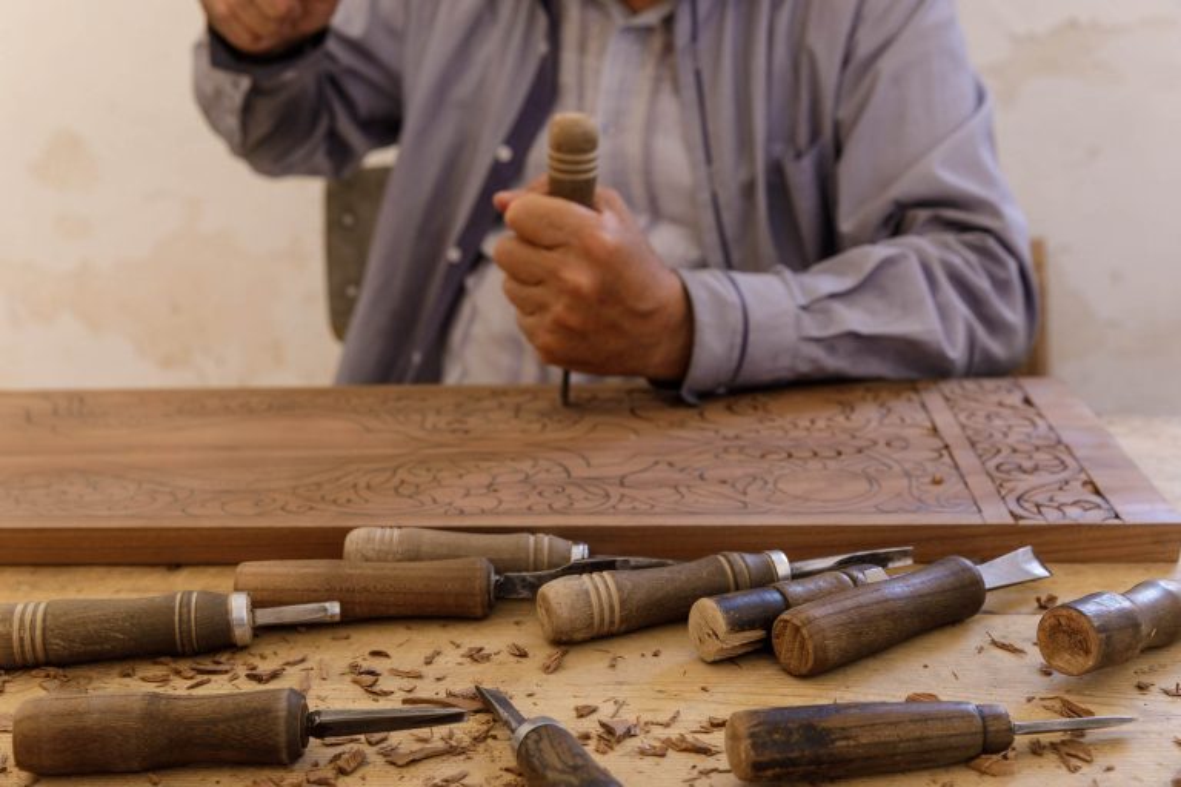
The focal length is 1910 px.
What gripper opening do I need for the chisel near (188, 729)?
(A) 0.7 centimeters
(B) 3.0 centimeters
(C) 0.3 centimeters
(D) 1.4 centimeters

B

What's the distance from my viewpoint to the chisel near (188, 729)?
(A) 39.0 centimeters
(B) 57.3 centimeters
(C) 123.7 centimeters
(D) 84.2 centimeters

D

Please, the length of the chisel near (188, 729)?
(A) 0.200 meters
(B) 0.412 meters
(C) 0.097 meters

A

